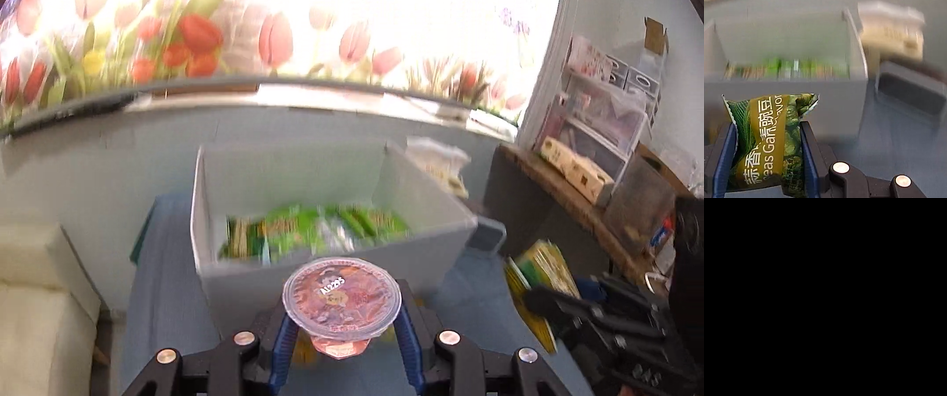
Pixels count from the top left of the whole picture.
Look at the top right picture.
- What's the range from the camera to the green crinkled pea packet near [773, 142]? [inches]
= 3.9
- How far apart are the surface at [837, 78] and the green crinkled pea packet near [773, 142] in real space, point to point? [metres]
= 0.153
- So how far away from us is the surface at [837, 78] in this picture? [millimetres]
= 241
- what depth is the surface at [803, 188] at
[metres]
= 0.097
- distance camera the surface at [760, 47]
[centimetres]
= 42.9
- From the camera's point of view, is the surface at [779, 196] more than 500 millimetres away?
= no
